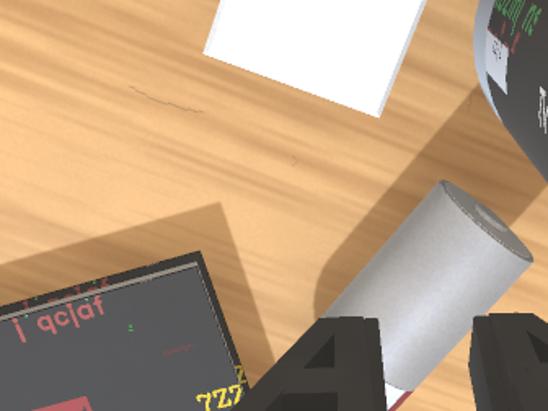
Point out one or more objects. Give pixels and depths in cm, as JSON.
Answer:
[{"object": "battery", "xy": [433, 284], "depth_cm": 20.5}]

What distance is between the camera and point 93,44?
216 millimetres

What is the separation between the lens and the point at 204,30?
215 mm

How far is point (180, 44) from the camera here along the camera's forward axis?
0.707 ft

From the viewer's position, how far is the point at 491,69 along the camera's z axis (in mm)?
194

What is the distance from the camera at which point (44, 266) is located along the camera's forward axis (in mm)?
232
